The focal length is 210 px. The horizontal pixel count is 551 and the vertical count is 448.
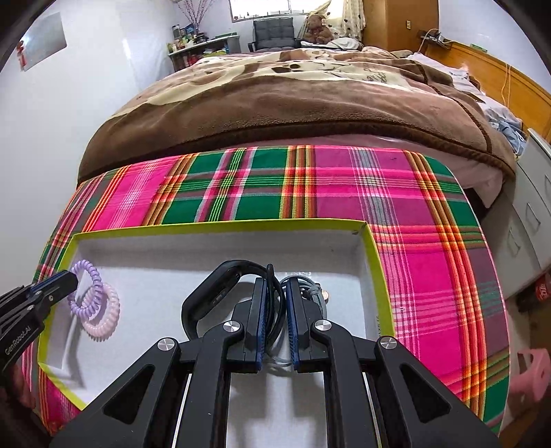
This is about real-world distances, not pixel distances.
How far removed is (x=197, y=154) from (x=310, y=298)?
0.225m

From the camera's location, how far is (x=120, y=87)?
1.147 metres

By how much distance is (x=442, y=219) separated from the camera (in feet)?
0.508

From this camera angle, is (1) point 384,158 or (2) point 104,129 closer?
(1) point 384,158

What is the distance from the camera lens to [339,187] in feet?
0.621

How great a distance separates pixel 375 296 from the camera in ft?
0.347

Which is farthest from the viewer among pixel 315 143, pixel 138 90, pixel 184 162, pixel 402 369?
pixel 138 90

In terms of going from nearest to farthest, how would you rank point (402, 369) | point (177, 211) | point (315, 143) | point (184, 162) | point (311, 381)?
point (402, 369)
point (311, 381)
point (177, 211)
point (184, 162)
point (315, 143)

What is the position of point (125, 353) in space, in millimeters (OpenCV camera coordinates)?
(-115, 97, 109)

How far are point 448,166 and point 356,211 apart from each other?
1.762ft

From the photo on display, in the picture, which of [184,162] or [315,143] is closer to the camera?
[184,162]

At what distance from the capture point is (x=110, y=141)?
0.511 m

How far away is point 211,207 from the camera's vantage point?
19.0cm

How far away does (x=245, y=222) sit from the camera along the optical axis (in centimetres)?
13.6

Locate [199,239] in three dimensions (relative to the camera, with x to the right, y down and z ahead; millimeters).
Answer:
(-54, 11, 144)

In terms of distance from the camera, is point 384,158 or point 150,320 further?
point 384,158

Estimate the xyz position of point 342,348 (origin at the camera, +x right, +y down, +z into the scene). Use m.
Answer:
(0.022, 0.041, 0.060)

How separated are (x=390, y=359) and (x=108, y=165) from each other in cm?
81.0

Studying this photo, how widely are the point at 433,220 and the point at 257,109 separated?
1.584 ft

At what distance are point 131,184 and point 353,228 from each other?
275mm

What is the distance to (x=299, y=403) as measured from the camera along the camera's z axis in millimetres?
89

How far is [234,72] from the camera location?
703 millimetres

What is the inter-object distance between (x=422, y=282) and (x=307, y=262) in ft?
0.296
